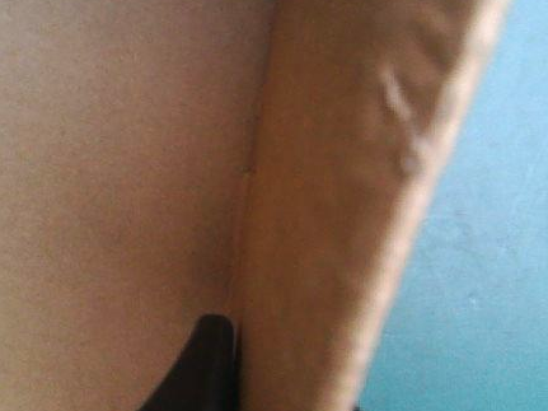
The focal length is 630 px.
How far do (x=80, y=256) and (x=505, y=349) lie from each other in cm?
11.9

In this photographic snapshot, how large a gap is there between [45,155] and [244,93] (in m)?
0.051

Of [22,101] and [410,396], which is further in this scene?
[410,396]

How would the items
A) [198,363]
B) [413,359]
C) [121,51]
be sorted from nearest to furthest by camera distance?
1. [198,363]
2. [121,51]
3. [413,359]

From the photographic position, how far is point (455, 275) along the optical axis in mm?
174

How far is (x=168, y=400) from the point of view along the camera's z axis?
87 millimetres

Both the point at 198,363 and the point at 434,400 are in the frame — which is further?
the point at 434,400

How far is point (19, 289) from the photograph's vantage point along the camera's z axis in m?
0.157

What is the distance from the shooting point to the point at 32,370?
0.163 metres

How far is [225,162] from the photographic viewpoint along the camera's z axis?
0.508ft

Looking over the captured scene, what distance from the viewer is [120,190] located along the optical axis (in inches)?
6.07

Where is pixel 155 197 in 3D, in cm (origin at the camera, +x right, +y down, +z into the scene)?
(-3.0, -0.2, 15.5)

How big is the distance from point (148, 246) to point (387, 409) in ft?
0.273

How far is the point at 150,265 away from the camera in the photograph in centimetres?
16.0

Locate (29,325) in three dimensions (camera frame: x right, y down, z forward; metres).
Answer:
(-0.063, 0.031, 0.160)

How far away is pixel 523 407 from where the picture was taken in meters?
0.187

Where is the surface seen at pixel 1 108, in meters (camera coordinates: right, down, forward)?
(-0.064, -0.023, 0.146)

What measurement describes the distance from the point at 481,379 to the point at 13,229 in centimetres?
13.4

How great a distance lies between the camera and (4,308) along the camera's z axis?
158 mm

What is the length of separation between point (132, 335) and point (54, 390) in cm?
2.6

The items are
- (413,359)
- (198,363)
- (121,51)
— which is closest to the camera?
(198,363)

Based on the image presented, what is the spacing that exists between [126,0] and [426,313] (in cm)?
11.3
